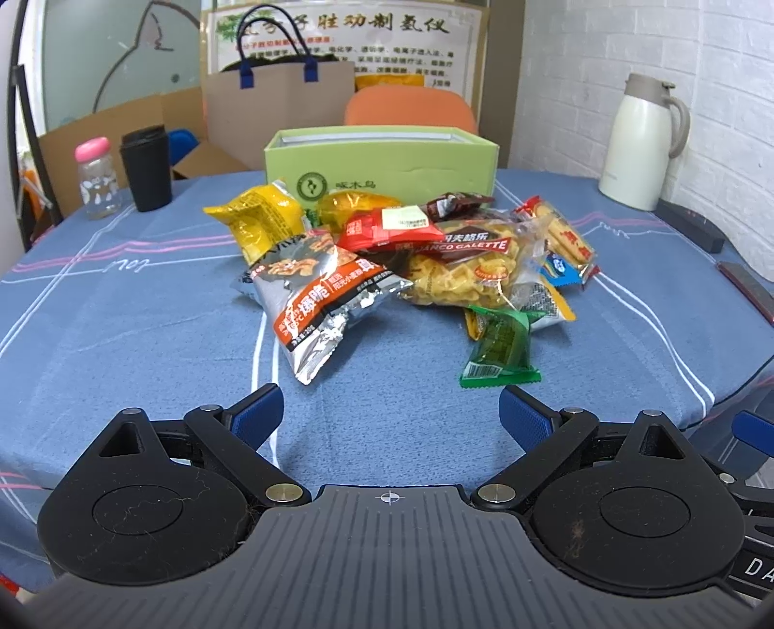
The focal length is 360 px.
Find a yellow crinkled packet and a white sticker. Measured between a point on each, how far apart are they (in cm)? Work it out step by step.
Yellow crinkled packet: at (259, 220), depth ≈ 29.1 cm
White sticker: at (392, 223), depth ≈ 27.5 cm
Offset in the image plane ≈ 11.6 cm
Depth offset = 29.1 - 27.5 = 1.6 cm
Total distance = √(offset in the image plane² + depth offset²) = √(11.6² + 1.6²) = 11.7 cm
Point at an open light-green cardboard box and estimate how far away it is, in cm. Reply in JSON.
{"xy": [382, 160], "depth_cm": 39.6}
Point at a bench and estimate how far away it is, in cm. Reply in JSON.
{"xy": [121, 310], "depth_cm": 25.9}
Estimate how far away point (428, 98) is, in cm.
83.9
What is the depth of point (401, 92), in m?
0.824
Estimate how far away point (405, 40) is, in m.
0.975
